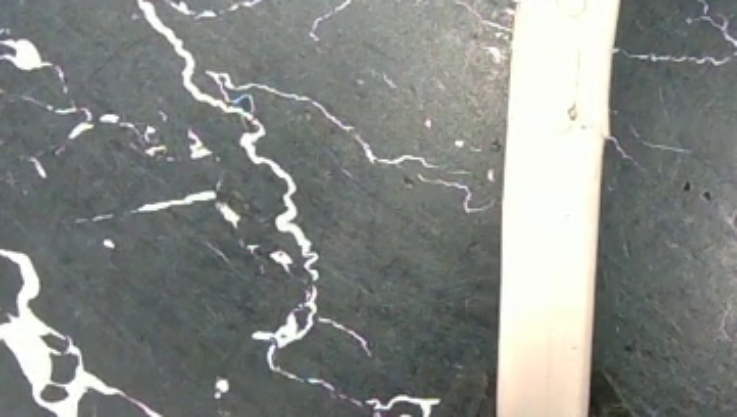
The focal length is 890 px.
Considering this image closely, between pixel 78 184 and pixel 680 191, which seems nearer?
pixel 680 191

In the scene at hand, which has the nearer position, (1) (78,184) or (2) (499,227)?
(2) (499,227)

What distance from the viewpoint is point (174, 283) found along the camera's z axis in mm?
204

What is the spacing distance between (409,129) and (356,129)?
0.037 ft

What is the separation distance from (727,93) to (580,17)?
0.263ft

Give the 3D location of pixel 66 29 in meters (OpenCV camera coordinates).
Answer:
(-0.062, -0.037, 0.206)

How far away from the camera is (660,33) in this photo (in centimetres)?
17.4

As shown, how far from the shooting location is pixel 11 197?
0.697 ft

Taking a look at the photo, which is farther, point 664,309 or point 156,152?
point 156,152

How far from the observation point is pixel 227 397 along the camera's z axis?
0.666 ft

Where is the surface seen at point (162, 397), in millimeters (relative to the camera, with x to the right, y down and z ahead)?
(-45, 42, 207)

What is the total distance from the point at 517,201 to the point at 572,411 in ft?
0.090

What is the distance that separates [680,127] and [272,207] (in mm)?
88

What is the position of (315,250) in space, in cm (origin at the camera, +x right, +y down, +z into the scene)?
(-1.0, 0.9, 19.6)

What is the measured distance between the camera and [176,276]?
0.204m

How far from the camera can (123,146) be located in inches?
8.07

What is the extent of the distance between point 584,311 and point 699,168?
80 mm

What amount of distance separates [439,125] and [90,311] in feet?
0.290

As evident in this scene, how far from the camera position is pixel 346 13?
0.625 ft

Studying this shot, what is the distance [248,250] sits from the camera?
0.199m

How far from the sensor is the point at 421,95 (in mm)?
187
